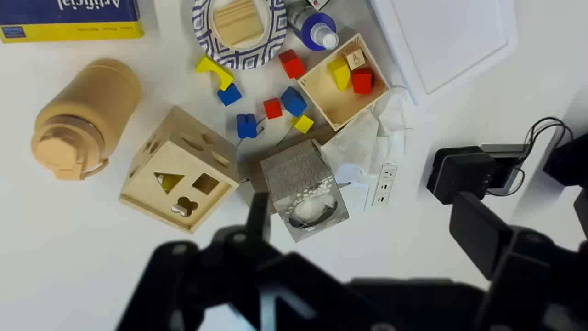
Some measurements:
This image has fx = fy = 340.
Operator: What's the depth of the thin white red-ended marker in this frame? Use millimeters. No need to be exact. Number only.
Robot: Can't see any thin white red-ended marker.
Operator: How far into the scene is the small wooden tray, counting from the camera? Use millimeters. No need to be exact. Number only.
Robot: 667
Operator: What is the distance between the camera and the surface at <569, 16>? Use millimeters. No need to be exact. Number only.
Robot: 706
